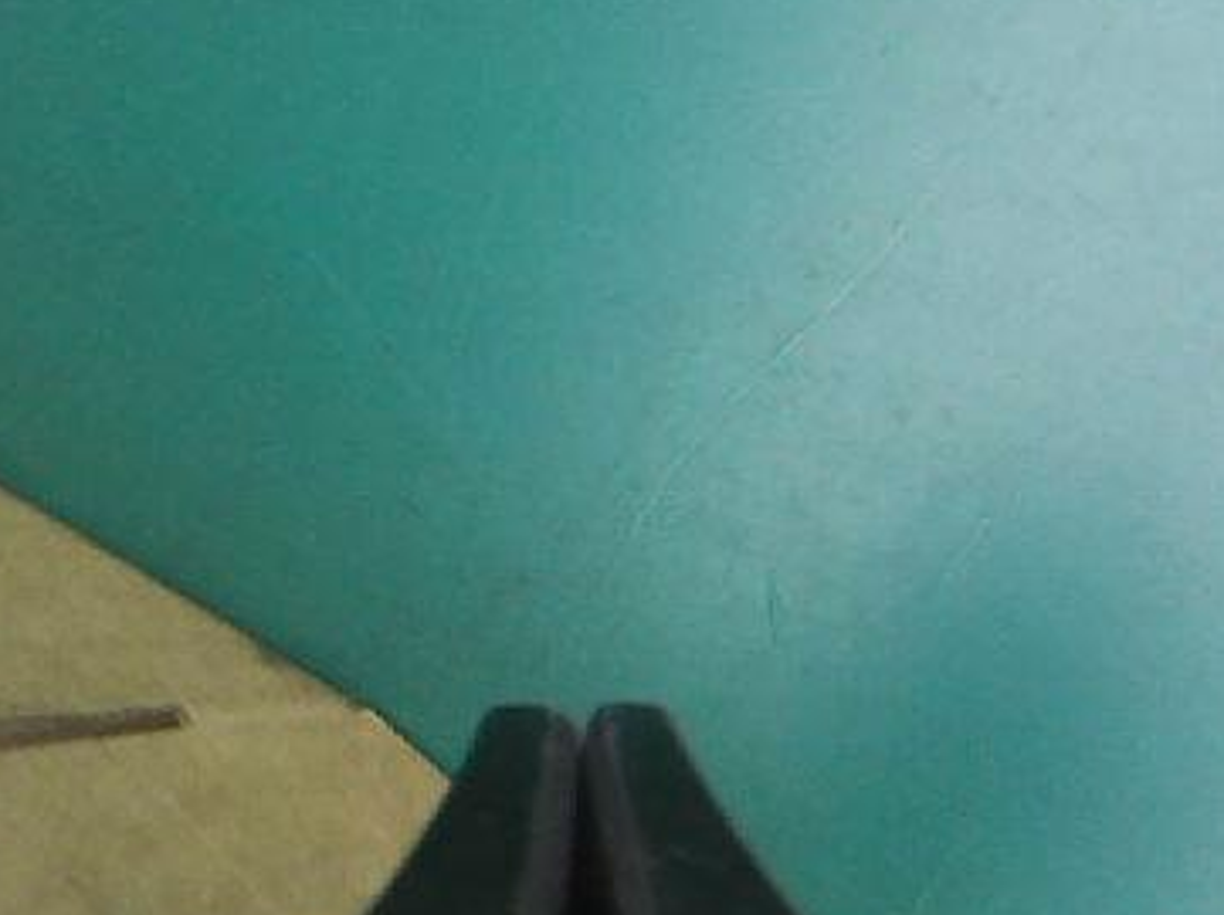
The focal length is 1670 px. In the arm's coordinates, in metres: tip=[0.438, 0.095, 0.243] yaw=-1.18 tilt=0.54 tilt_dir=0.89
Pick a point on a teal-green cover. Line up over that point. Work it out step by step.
Teal-green cover: at (879, 211)
Where the gripper would land: (822, 689)
Gap right in the picture ≈ 0.010 m
Gap up in the picture ≈ 0.078 m
Picture right, in the arm's axes = (cos(yaw), sin(yaw)) = (cos(-1.18), sin(-1.18)) = (0.381, -0.925)
Picture up, in the arm's axes = (-sin(yaw), cos(yaw)) = (0.925, 0.381)
Move = gap right × picture right + gap up × picture up = 0.010 × (0.381, -0.925) + 0.078 × (0.925, 0.381) = (0.076, 0.020) m
New position = tip + move = (0.438, 0.095) + (0.076, 0.020) = (0.514, 0.115) m
Length of the move = √(0.076² + 0.020²) = 0.079 m
Lined up to begin with (within 0.02 m)? 0.079 ≥ 0.02, so no
